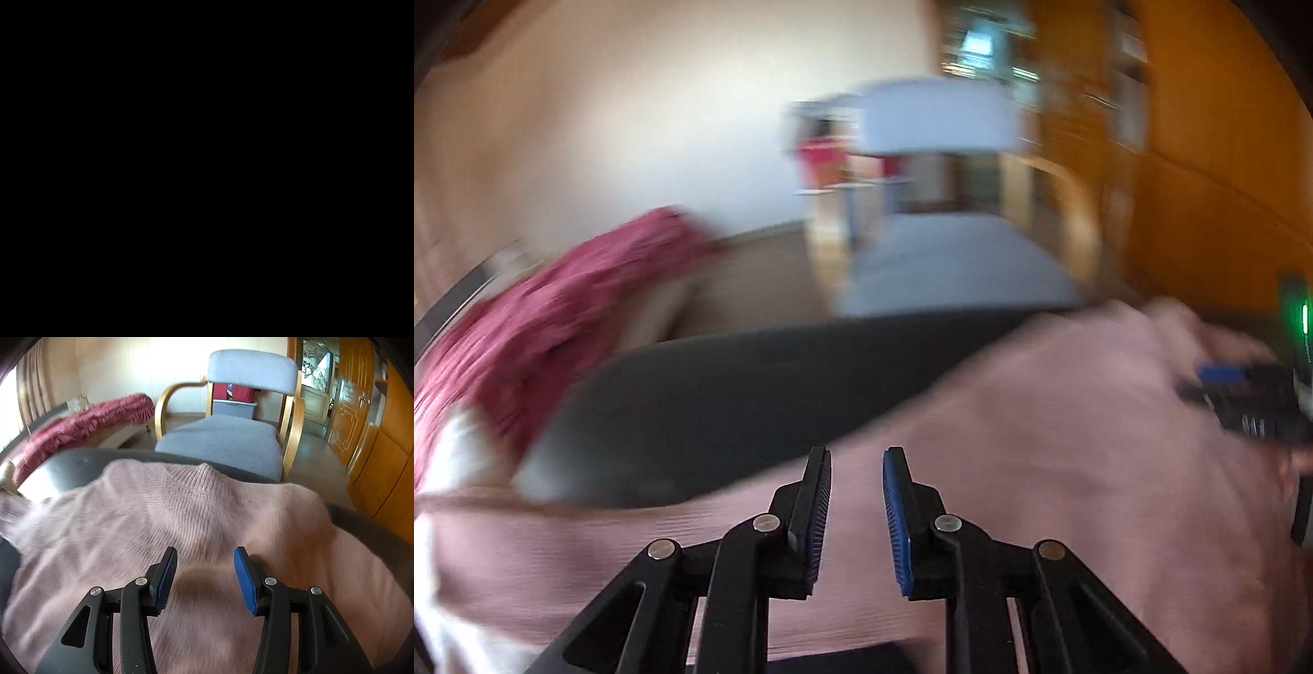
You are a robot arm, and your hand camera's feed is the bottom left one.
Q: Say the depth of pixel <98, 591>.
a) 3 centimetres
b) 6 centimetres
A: b
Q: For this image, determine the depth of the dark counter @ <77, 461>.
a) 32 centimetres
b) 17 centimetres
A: a
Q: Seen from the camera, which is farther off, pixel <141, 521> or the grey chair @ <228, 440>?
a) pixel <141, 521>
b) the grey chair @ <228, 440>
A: b
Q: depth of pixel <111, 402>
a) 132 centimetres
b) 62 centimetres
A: a
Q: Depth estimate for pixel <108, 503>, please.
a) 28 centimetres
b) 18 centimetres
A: b
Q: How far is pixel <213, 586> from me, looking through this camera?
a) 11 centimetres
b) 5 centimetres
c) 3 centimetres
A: a
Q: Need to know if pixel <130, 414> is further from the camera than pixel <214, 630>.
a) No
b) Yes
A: b
